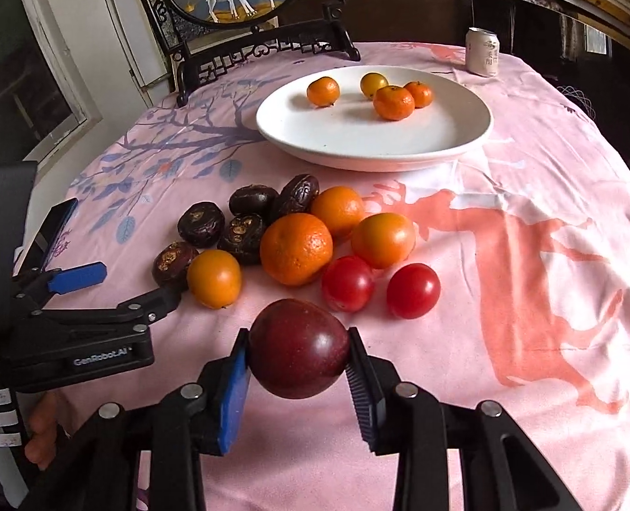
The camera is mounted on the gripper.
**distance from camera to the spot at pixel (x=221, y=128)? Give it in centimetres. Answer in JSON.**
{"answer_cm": 36.5}

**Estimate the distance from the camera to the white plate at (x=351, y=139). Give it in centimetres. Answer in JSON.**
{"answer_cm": 27.4}

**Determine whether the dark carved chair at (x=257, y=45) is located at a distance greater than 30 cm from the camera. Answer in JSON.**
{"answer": true}

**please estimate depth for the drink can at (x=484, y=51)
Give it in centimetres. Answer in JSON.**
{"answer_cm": 35.1}

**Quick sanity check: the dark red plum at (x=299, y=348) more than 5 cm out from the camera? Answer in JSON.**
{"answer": true}

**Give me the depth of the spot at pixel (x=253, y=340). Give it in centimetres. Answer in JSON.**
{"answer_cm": 10.6}

